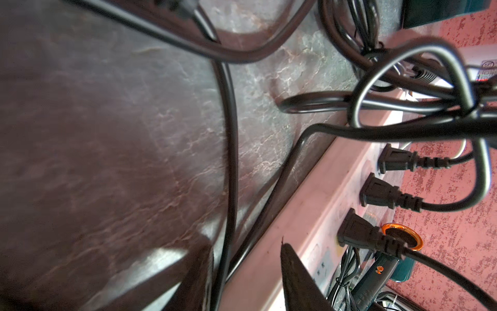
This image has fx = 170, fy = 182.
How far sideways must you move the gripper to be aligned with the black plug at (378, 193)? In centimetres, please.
right by 11 centimeters

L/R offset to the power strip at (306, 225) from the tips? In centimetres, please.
right by 4 centimeters

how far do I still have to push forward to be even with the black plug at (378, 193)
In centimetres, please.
6 centimeters

